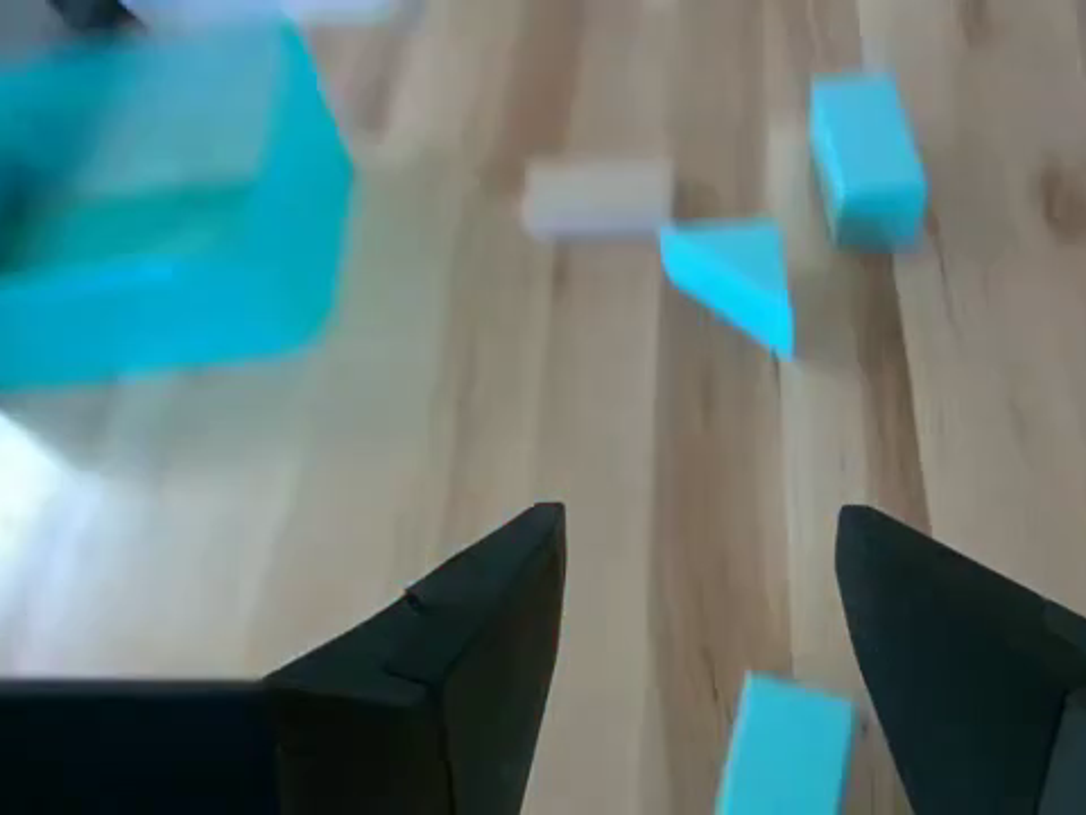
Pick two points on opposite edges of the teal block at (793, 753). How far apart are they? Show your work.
Real size ≈ 3.3 cm
Opposite edges: (730, 742), (850, 764)
Apparent size = √((850 - 730)² + (764 - 742)²) = 122 px
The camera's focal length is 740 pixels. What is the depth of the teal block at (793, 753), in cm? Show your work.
Distance from the camera = focal length × real size / apparent size = 740 × 3.3 / 122 = 20.0 cm
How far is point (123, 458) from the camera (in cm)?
28.2
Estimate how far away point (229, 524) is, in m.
0.262
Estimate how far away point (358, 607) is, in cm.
24.1
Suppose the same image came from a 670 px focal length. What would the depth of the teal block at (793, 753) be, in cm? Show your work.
Distance from the camera = focal length × real size / apparent size = 670 × 3.3 / 122 = 18.1 cm
